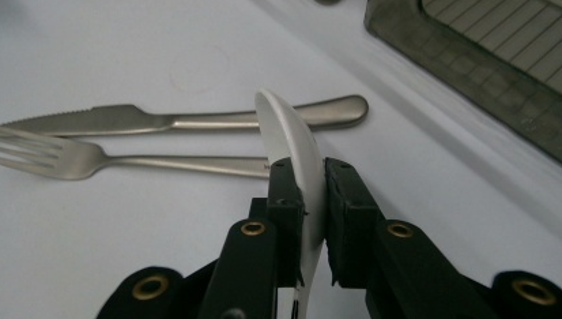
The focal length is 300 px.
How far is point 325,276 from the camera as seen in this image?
12.9 centimetres

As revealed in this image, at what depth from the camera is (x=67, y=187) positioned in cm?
16.3

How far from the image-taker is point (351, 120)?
158 mm

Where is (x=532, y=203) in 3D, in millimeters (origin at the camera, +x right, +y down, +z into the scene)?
(114, 20, 133)

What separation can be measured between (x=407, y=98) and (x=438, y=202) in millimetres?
60

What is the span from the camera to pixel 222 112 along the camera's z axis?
0.173 metres

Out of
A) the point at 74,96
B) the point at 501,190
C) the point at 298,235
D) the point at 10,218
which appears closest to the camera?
the point at 298,235

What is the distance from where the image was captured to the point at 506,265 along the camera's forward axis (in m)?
0.124

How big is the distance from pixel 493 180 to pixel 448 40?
71mm

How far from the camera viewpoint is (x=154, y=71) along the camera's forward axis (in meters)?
0.193

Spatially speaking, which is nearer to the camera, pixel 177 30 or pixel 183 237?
pixel 183 237

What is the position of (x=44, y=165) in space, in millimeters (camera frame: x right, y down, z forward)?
(-138, 4, 170)

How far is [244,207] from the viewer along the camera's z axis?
0.483 feet

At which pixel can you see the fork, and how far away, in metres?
(94, 160), 0.165 metres

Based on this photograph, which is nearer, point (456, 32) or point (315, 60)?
point (456, 32)

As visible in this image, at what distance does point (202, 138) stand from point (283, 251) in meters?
0.110

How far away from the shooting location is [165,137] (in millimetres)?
170

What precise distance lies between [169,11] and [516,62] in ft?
0.747
